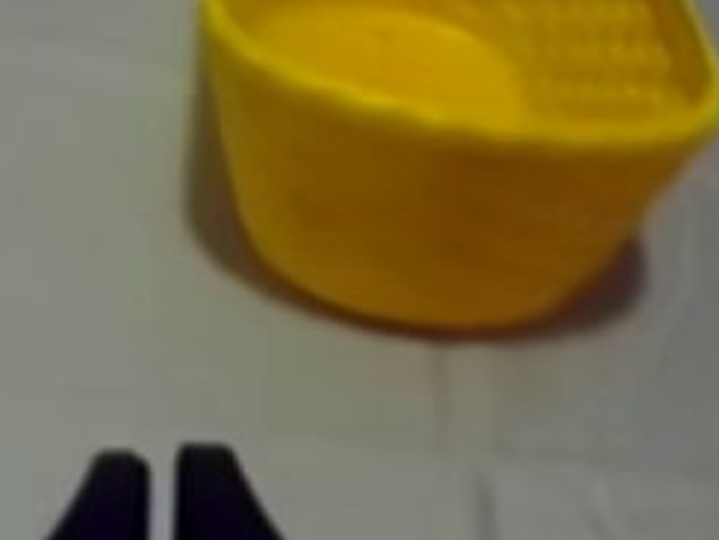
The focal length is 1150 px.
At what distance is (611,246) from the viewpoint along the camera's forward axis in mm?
392

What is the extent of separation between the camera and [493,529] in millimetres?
359

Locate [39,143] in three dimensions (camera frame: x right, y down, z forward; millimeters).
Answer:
(-123, -50, 431)

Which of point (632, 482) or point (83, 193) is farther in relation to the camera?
point (83, 193)

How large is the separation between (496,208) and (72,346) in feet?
0.475

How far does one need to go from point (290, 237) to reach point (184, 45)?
149 mm

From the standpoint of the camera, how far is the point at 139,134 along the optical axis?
1.468 feet

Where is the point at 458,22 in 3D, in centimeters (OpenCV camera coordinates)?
(4.8, -11.6, 53.1)

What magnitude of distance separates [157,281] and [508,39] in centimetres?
21.8

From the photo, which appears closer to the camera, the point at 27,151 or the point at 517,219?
the point at 517,219

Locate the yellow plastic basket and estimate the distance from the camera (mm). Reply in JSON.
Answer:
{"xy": [452, 231], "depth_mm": 358}

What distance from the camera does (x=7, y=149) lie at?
1.394 feet

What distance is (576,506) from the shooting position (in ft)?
1.224

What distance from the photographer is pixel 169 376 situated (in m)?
0.371

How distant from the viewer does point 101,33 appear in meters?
0.486

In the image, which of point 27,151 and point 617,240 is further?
point 27,151

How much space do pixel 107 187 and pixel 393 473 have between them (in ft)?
0.506

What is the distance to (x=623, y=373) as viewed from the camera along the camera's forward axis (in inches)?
16.46
